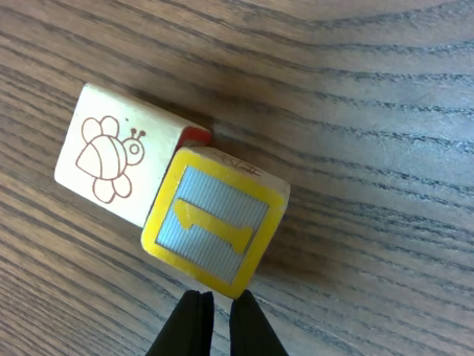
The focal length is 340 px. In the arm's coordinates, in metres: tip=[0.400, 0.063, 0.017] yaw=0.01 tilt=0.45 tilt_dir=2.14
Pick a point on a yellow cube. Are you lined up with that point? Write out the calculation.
Yellow cube: pixel (213, 222)
Going straight down, the gripper lands at: (223, 282)
Error right in the image ≈ 0.005 m, ignoring height (the point only appears left of the landing spot because of the viewpoint)
Error up in the image ≈ 0.026 m
Image right, in the arm's axes = (cos(yaw), sin(yaw)) = (cos(0.01), sin(0.01)) = (1.000, 0.010)
Image up, in the arm's axes = (-sin(yaw), cos(yaw)) = (-0.010, 1.000)
Move = error right · image right + error up · image up = 0.005 · (1.000, 0.010) + 0.026 · (-0.010, 1.000) = (0.005, 0.026) m
New position = tip + move = (0.400, 0.063) + (0.005, 0.026) = (0.405, 0.089) m
Length of the move = √(0.005² + 0.026²) = 0.026 m
Lined up (within 0.02 m)? 0.026 ≥ 0.02, so no
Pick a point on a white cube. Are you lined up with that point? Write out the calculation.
White cube: pixel (106, 157)
Going straight down, the gripper lands at: (223, 282)
Error right in the image ≈ -0.025 m
Error up in the image ≈ 0.041 m
Image right, in the arm's axes = (cos(yaw), sin(yaw)) = (cos(0.01), sin(0.01)) = (1.000, 0.010)
Image up, in the arm's axes = (-sin(yaw), cos(yaw)) = (-0.010, 1.000)
Move = error right · image right + error up · image up = -0.025 · (1.000, 0.010) + 0.041 · (-0.010, 1.000) = (-0.025, 0.041) m
New position = tip + move = (0.400, 0.063) + (-0.025, 0.041) = (0.375, 0.104) m
Length of the move = √((-0.025)² + 0.041²) = 0.048 m
Lined up (within 0.02 m)? 0.048 ≥ 0.02, so no
